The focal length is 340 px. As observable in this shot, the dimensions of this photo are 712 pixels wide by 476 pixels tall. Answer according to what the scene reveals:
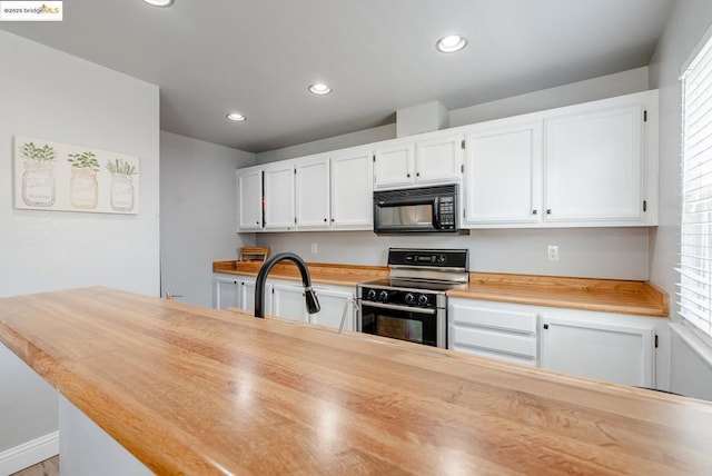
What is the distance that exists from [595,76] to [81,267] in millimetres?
3870

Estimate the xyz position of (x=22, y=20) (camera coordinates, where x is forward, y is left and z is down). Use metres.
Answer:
(1.84, 1.83, -1.20)

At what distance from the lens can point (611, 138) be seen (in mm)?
2238

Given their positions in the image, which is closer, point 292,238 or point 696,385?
point 696,385

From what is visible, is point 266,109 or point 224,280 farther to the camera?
point 224,280

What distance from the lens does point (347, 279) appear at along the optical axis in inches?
139

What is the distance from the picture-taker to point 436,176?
113 inches

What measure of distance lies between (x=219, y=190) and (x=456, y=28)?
3331mm

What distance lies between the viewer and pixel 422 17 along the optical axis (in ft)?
5.99

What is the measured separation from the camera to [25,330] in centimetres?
78

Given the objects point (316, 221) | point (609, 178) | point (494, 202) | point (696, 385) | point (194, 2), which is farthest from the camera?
point (316, 221)

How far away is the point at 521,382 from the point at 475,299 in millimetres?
2000

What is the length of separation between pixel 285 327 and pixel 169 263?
134 inches

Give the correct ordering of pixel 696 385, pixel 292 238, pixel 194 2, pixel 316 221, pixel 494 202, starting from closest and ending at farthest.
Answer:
pixel 696 385, pixel 194 2, pixel 494 202, pixel 316 221, pixel 292 238

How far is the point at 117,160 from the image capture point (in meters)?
2.40

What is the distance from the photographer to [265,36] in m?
2.00

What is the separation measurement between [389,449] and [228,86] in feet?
9.43

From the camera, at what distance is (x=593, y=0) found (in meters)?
1.70

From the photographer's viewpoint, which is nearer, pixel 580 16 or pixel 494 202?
pixel 580 16

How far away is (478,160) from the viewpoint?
2.71 meters

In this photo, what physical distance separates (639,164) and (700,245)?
98 centimetres

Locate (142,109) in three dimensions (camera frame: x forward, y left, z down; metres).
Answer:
(2.55, 1.62, -0.98)

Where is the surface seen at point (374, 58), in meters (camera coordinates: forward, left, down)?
(2.24, -0.12, -1.20)
